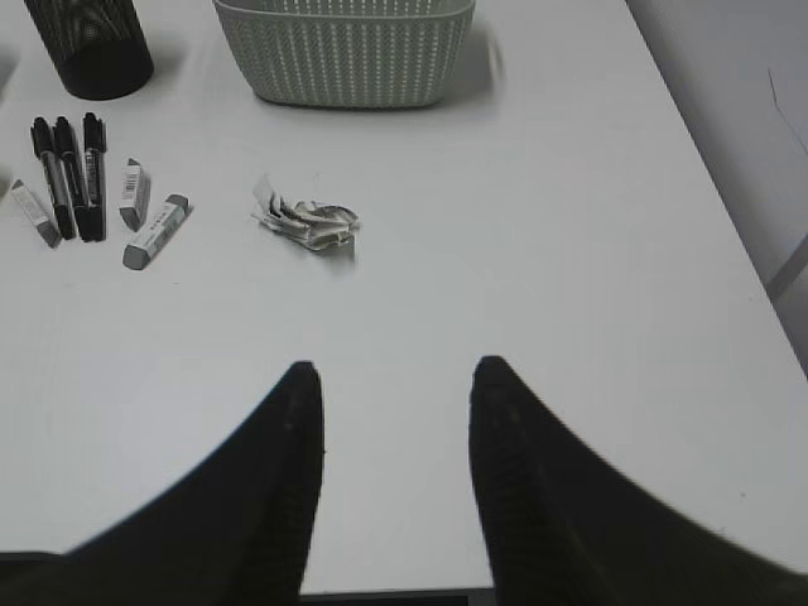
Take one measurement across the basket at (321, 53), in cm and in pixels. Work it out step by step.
Actual size ≈ 17.6 cm
Edges: (232, 54), (458, 54)
Size in the image = 458 − 232 = 226 px
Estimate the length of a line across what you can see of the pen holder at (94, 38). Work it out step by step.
Actual size ≈ 7.3 cm
Edges: (51, 57), (139, 23)
Size in the image = √((139 − 51)² + (57 − 23)²) = 94 px
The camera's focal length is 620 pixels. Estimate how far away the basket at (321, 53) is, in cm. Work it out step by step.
Distance = focal length × actual size / size in the image = 620 × 17.6 / 226 = 48.3 cm
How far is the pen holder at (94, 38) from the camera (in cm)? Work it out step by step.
Distance = focal length × actual size / size in the image = 620 × 7.3 / 94 = 48.1 cm
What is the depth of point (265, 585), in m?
0.072
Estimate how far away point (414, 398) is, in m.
0.360
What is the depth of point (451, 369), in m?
0.372
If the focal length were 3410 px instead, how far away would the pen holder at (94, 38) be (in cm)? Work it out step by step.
Distance = focal length × actual size / size in the image = 3410 × 7.3 / 94 = 264.8 cm
